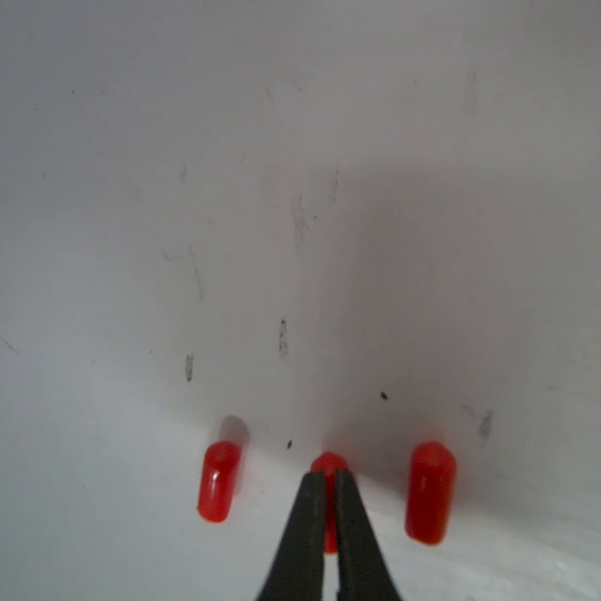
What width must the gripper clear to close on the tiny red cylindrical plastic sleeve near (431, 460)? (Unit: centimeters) 1.1
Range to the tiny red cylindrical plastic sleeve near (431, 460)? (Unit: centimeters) 8.8
